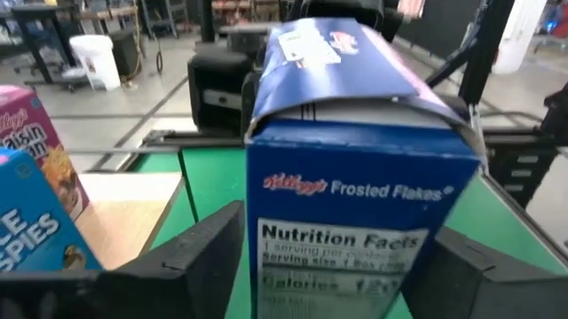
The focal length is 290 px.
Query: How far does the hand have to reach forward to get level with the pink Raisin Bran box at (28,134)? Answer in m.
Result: 0.123 meters
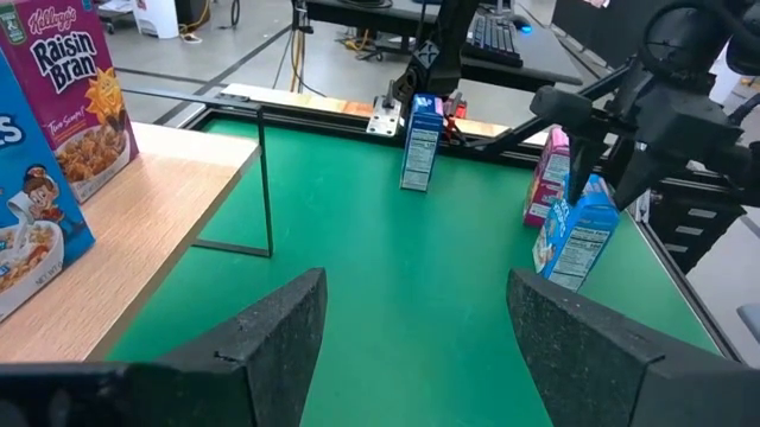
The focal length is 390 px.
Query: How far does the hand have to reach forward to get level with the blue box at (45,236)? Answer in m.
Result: 0.084 meters
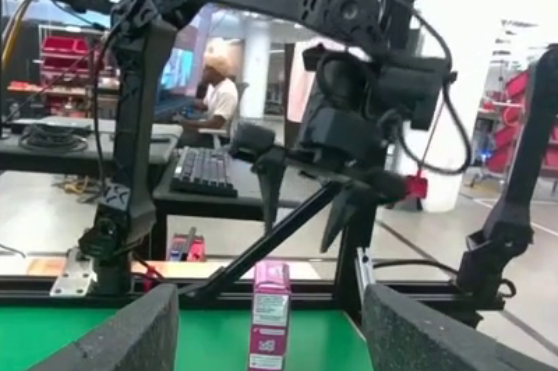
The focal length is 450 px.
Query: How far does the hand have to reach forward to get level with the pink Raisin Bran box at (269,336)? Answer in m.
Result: 0.333 meters
